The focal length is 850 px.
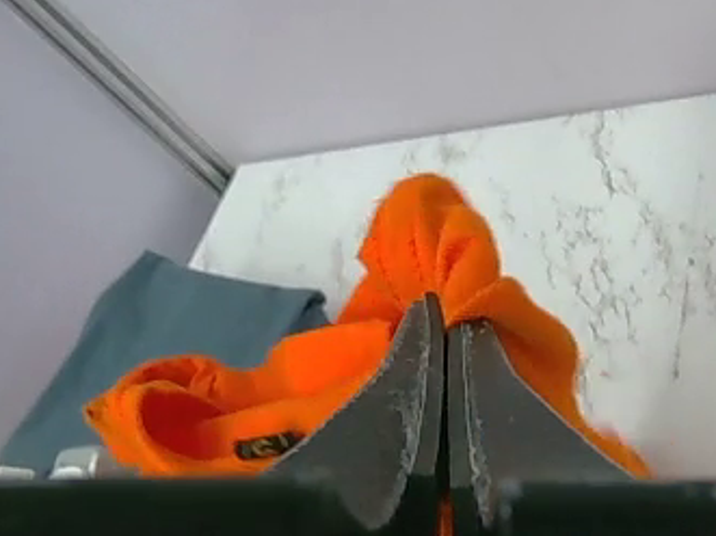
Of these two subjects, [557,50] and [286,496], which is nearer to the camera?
[286,496]

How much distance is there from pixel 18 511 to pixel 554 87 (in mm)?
764

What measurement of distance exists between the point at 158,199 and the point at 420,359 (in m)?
0.954

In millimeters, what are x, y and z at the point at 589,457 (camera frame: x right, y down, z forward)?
(23, 18, 82)

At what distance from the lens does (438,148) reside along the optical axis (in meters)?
0.860

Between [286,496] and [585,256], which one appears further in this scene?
[585,256]

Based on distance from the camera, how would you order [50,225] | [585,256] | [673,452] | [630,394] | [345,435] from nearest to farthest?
[345,435] → [673,452] → [630,394] → [585,256] → [50,225]

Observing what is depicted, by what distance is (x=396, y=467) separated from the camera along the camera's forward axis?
3.19 inches

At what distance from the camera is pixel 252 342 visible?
2.243 ft

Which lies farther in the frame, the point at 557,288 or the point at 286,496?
the point at 557,288

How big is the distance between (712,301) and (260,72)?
0.520 meters

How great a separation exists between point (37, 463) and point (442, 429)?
2.321 ft

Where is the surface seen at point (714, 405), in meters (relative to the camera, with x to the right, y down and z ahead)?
(0.237, 0.092, 0.545)

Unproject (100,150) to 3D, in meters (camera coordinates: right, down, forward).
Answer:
(-0.284, -0.133, 0.972)

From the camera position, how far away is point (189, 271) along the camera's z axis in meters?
0.795

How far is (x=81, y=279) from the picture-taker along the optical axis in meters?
0.954

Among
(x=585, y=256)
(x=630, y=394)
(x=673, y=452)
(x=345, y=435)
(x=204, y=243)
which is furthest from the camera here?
(x=204, y=243)

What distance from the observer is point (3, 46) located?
886mm

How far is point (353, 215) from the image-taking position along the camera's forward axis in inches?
34.53

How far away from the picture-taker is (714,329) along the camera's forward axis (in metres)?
0.573

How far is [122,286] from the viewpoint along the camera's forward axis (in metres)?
0.819

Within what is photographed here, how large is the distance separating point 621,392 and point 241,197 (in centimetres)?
56.1

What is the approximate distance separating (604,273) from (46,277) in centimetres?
58.1
